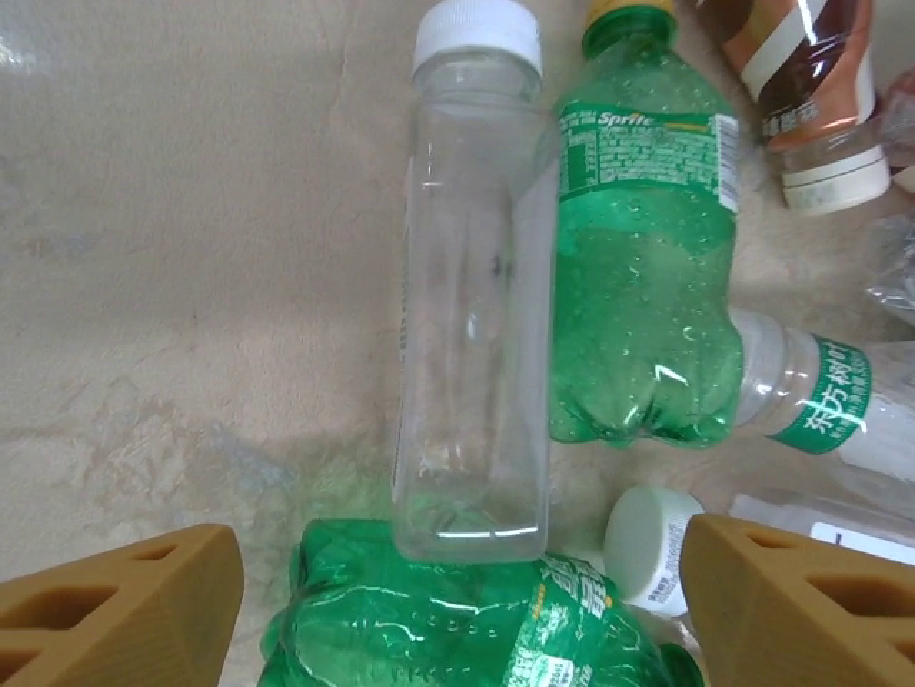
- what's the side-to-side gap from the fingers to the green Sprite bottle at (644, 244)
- Best guess: 5.3 centimetres to the right.
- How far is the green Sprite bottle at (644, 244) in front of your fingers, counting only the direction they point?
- It's 8.4 centimetres.
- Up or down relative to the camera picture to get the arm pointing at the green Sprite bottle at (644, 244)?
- Direction: up.
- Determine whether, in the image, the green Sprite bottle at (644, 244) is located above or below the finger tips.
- The green Sprite bottle at (644, 244) appears above the finger tips in the image.
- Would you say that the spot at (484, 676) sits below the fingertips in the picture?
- Yes.
